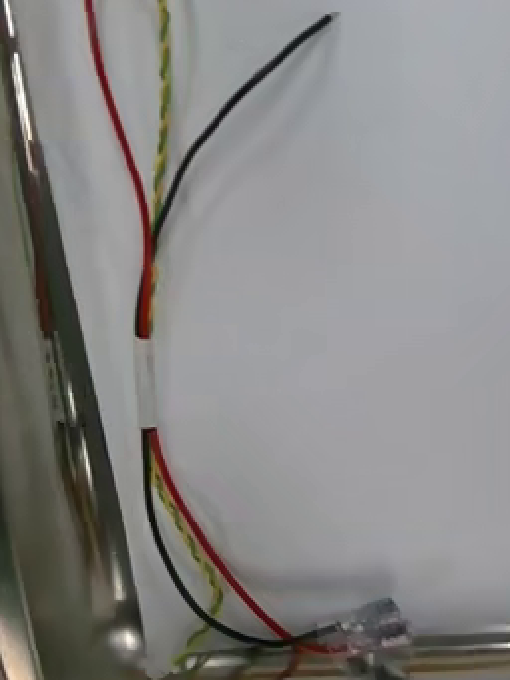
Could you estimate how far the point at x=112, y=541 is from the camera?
about 21.7 cm
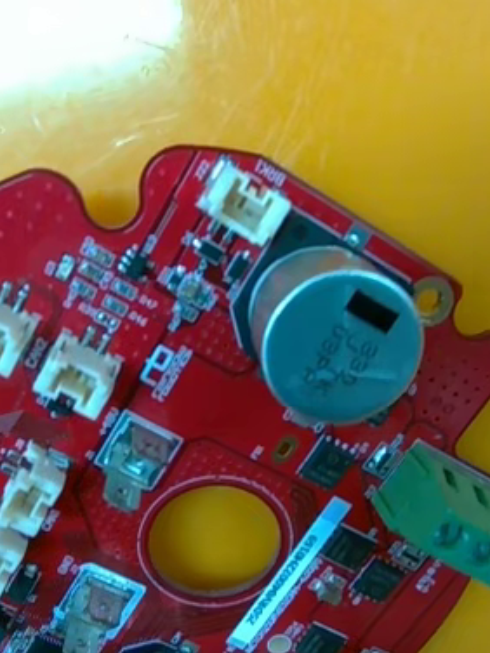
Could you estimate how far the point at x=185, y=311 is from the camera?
about 8.1 cm
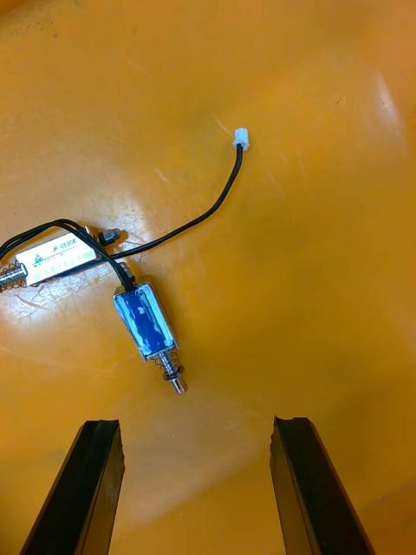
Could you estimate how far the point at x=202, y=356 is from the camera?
about 15.1 cm
